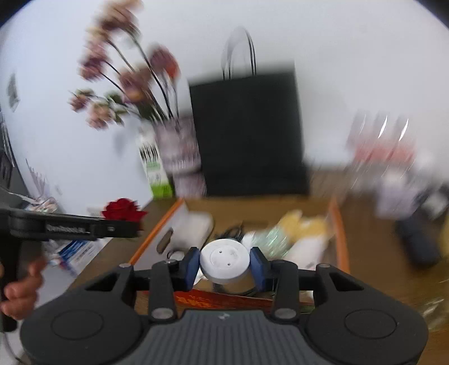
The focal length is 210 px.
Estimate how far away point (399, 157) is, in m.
0.374
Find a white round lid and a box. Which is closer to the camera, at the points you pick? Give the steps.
White round lid: pixel (223, 259), depth: about 13.2 cm
Box: pixel (258, 213), depth: about 43.8 cm
Comparison: 13.2 < 43.8
Closer: white round lid
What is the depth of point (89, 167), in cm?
90.3
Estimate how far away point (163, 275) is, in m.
0.081
